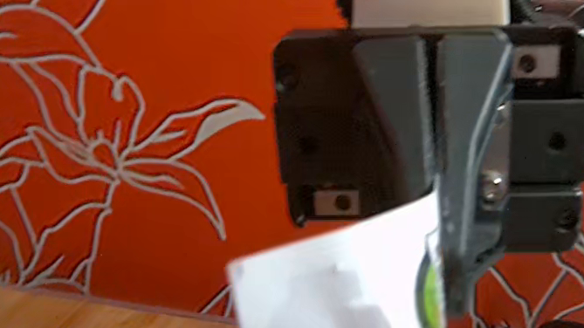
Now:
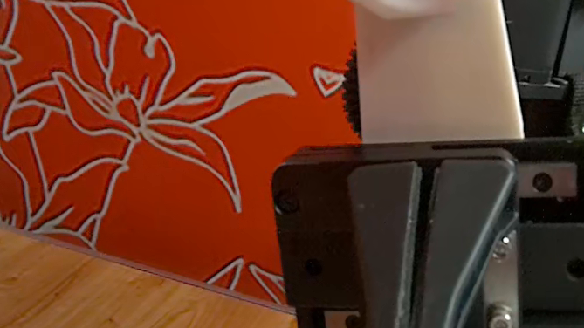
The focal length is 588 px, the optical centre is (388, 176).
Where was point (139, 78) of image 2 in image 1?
[111, 121]
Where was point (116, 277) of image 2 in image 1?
[109, 319]
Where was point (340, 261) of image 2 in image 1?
moved
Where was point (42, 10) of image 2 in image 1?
[9, 68]
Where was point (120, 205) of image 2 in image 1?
[108, 248]
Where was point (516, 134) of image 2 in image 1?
moved
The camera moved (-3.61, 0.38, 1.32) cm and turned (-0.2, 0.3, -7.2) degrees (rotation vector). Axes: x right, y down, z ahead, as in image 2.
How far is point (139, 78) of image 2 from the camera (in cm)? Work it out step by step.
Same point in image 1: (111, 121)
Lens distortion: small
Without the rotation = (111, 121) rotated by (0.2, -0.3, 7.2) degrees = (116, 84)
Disparity in x = 116 - 139 = -23 px
Pixels from centre = 116 - 388 = -272 px
Depth = (focal length × move right - pixels from centre × move ahead) / disparity = (588 × (-3.61) - (-272) × 1.32) / (-23) = (-2122.68 - (-359.04)) / (-23) = -1763.64 / (-23) = 76.7 cm
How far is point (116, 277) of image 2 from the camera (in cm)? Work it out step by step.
Same point in image 1: (109, 319)
Lens distortion: small, but non-square pixels can throw off triangulation
Depth ≈ 67.4 cm
